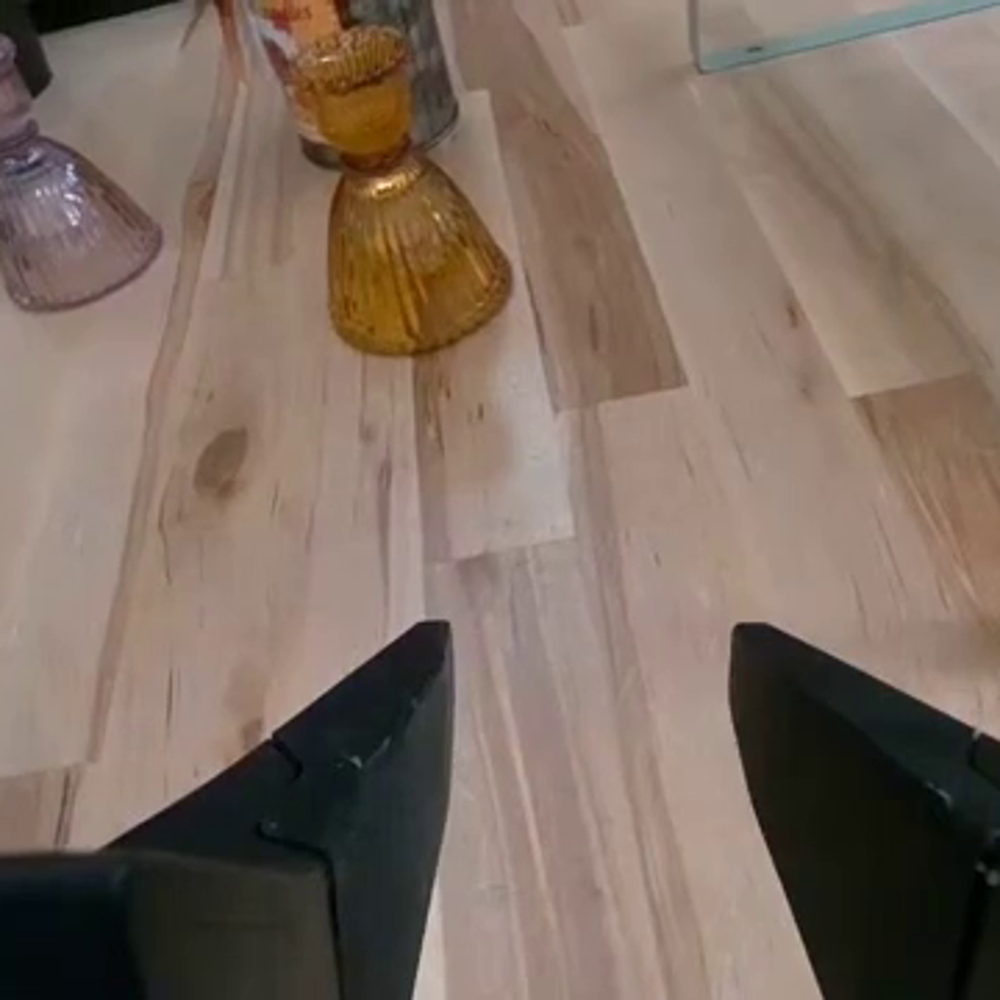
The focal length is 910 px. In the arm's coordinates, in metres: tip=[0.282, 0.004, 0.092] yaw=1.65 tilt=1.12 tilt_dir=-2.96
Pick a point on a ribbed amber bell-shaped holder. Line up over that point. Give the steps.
Ribbed amber bell-shaped holder: at (415, 259)
Going straight down, the gripper lands at: (681, 938)
Gap right in the picture ≈ -0.063 m
Gap up in the picture ≈ 0.210 m
Picture right, in the arm's axes = (cos(yaw), sin(yaw)) = (cos(1.65), sin(1.65)) = (-0.079, 0.997)
Picture up, in the arm's axes = (-sin(yaw), cos(yaw)) = (-0.997, -0.079)
Move = gap right * picture right + gap up * picture up = -0.063 * (-0.079, 0.997) + 0.210 * (-0.997, -0.079) = (-0.204, -0.079) m
Target = tip + move = (0.282, 0.004) + (-0.204, -0.079) = (0.078, -0.075) m
Distance to move = sqrt((-0.204)^2 + (-0.079)^2) = 0.219 m
Lined up already (within 0.02 m)? 0.219 >= 0.02, so no
